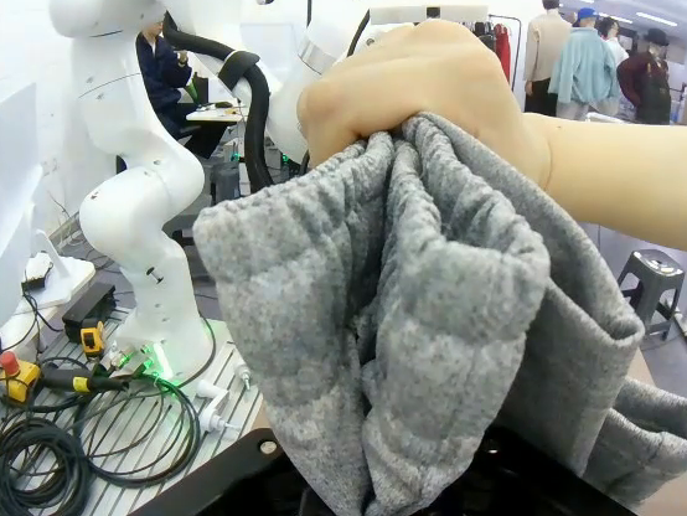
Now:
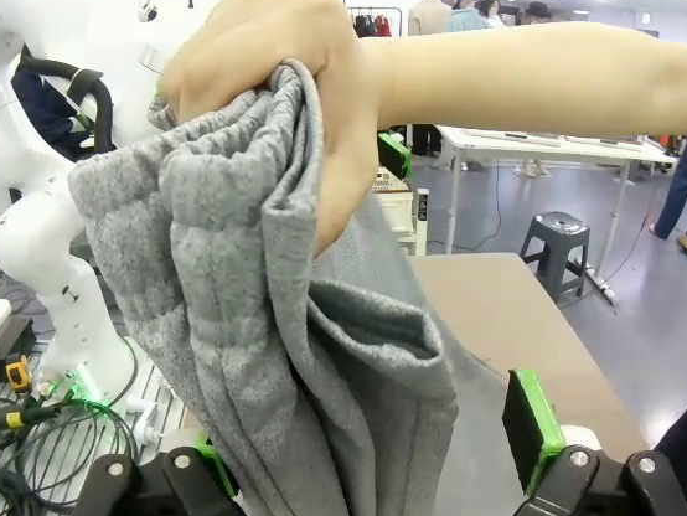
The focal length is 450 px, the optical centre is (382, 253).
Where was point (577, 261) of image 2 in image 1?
[667, 303]
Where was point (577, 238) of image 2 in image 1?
[671, 281]
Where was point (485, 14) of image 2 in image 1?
[604, 35]
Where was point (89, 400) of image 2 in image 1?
[160, 377]
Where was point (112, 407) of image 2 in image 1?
[182, 388]
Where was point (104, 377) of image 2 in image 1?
[179, 358]
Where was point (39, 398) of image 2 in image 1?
[109, 368]
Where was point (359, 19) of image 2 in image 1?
[478, 25]
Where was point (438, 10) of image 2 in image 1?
[558, 26]
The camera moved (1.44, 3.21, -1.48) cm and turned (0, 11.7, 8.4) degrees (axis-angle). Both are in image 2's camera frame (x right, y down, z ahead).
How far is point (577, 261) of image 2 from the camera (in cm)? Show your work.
Same point in image 1: (667, 303)
Lens distortion: too large to triangulate
Depth ≈ 231.7 cm
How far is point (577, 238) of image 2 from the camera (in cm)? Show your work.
Same point in image 1: (671, 281)
Lens distortion: too large to triangulate
Depth ≈ 211.7 cm
